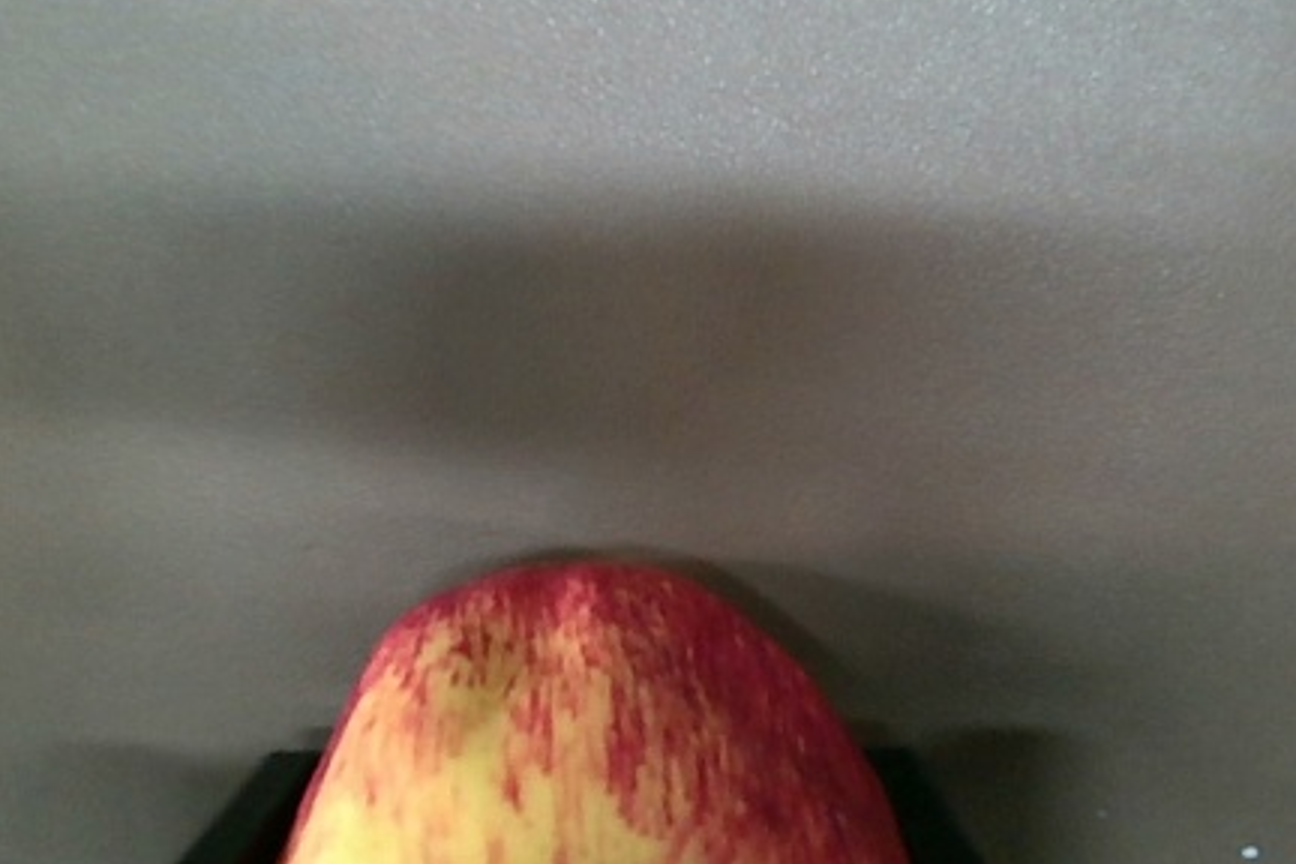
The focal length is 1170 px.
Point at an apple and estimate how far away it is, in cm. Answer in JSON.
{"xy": [595, 826], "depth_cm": 10.1}
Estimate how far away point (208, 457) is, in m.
0.146
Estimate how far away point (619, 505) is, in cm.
14.7
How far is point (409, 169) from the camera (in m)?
0.139
